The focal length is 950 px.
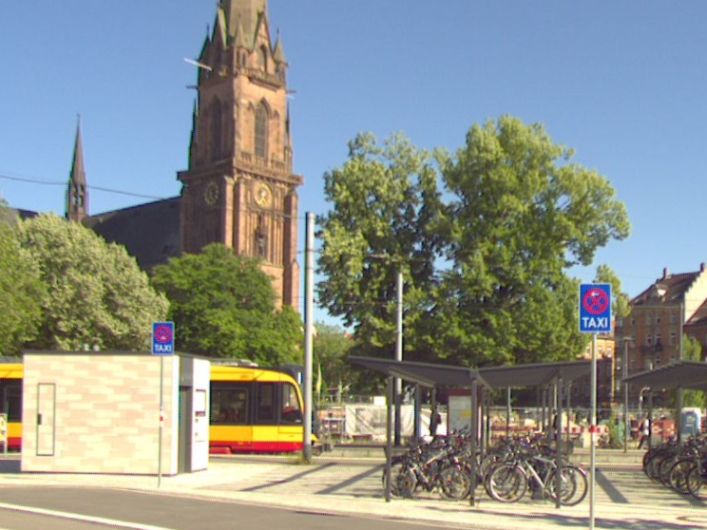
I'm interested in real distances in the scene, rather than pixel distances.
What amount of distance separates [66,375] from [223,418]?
11592 mm

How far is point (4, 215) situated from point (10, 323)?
7879 mm

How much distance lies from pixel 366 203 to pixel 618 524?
2228 inches

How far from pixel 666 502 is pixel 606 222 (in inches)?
1772

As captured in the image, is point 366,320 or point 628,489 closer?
point 628,489

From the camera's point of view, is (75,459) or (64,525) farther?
(75,459)

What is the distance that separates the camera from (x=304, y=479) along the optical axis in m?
23.1

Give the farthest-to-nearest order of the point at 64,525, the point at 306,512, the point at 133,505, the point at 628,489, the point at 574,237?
the point at 574,237 → the point at 628,489 → the point at 133,505 → the point at 306,512 → the point at 64,525

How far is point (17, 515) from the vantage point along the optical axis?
14.5 m

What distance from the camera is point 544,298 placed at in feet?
192

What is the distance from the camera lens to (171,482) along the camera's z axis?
21306 millimetres

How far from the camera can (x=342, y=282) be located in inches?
2484

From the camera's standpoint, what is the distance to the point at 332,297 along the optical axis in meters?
62.1

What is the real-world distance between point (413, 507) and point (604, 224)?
47803mm

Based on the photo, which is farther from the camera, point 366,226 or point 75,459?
point 366,226

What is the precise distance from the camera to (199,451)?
78.6 feet

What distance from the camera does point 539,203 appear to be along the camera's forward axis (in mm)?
62511

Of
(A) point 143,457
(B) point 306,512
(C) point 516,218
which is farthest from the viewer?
(C) point 516,218

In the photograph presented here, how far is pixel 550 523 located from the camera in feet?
44.1

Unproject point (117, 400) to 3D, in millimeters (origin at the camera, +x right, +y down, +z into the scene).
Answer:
(-5518, 3102, 22406)

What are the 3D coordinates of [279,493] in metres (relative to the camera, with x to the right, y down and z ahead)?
(-1.45, 4.43, 18.66)

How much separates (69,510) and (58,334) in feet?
223

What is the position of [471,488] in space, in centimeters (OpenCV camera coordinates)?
(215, 393, 1680)
